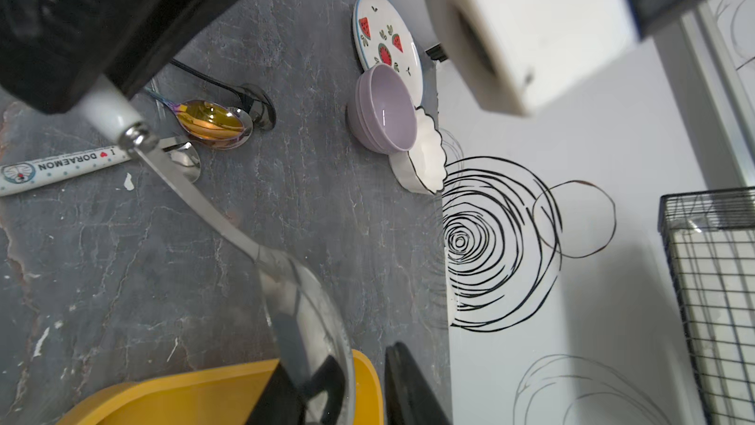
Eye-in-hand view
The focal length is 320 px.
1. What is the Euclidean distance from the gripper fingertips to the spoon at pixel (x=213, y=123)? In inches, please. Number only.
9.0
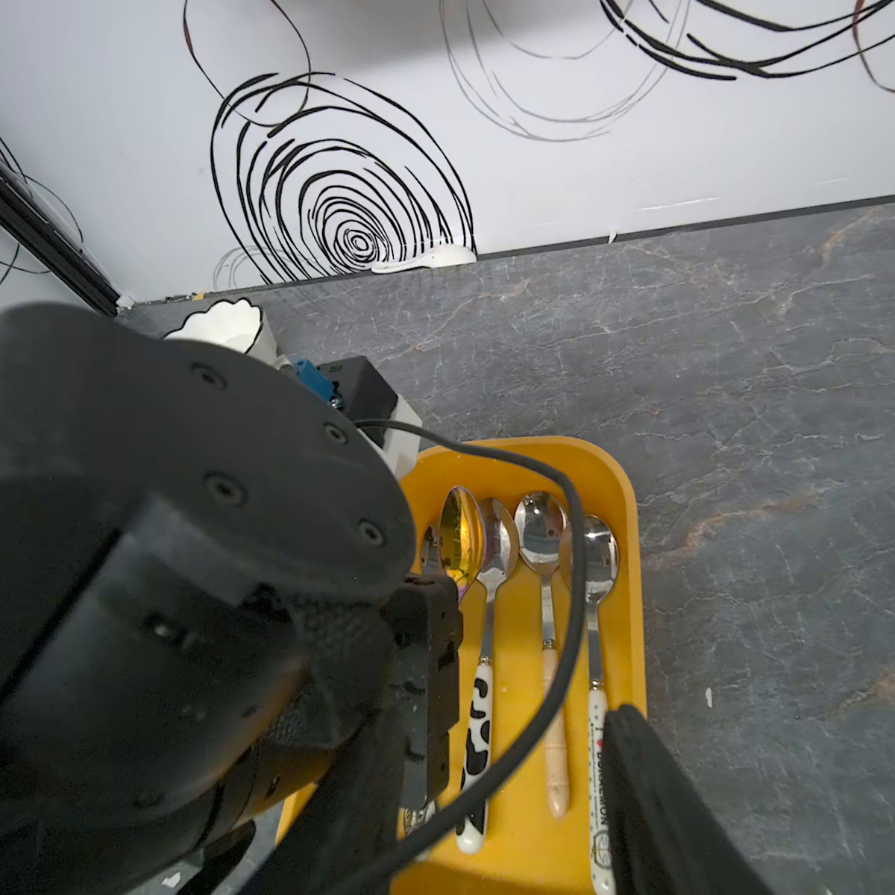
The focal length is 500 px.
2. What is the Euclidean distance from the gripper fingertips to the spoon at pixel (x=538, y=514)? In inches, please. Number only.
9.1
